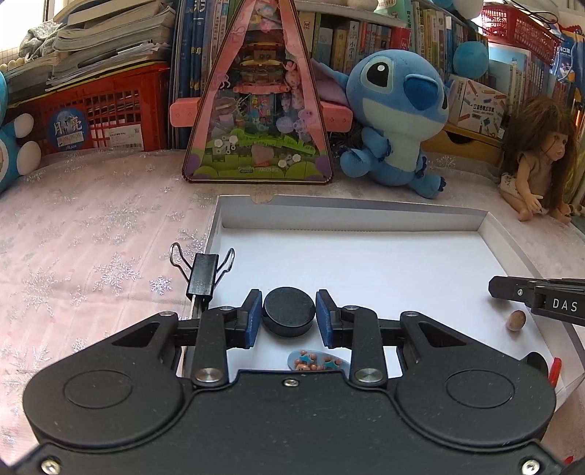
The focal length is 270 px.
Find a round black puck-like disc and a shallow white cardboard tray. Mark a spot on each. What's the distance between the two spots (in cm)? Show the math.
Round black puck-like disc: at (288, 311), depth ~ 16.1 cm
Shallow white cardboard tray: at (350, 214), depth ~ 24.7 cm
Difference across the image ~ 8.5 cm
Depth difference = 24.7 - 16.1 = 8.6 cm
Distance = sqrt(difference across the image**2 + depth difference**2) = sqrt(8.5**2 + 8.6**2) = 12.1 cm
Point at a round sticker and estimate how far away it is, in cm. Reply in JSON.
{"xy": [67, 132], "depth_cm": 32.5}
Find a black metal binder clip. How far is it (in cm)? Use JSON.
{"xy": [201, 274], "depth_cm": 15.4}
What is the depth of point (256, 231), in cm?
24.2
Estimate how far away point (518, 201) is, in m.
0.35
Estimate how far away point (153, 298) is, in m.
0.17
